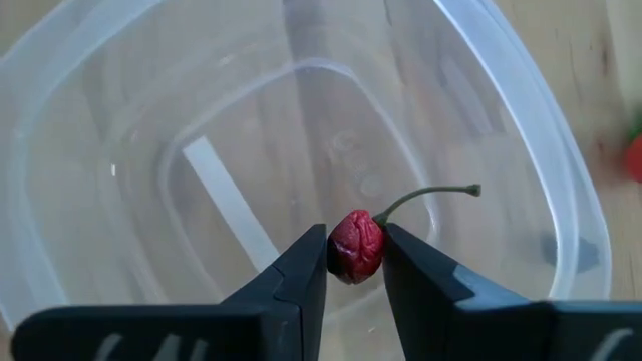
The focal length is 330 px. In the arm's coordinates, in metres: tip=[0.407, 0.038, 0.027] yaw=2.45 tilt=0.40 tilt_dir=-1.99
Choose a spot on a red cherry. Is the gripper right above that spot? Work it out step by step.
Red cherry: pixel (355, 245)
Going straight down, the gripper lands at: (359, 237)
Offset right in the picture ≈ -0.001 m
Offset up in the picture ≈ -0.001 m
Picture right, in the arm's axes = (cos(yaw), sin(yaw)) = (cos(2.45), sin(2.45)) = (-0.770, 0.638)
Picture up, in the arm's axes = (-sin(yaw), cos(yaw)) = (-0.638, -0.770)
Move = offset right × picture right + offset up × picture up = -0.001 × (-0.770, 0.638) + (-0.001) × (-0.638, -0.770) = (0.001, 0.000) m
New position = tip + move = (0.407, 0.038) + (0.001, 0.000) = (0.408, 0.038) m
Length of the move = √(0.001² + 0.000²) = 0.001 m
Lined up (within 0.02 m)? 0.001 < 0.02, so yes
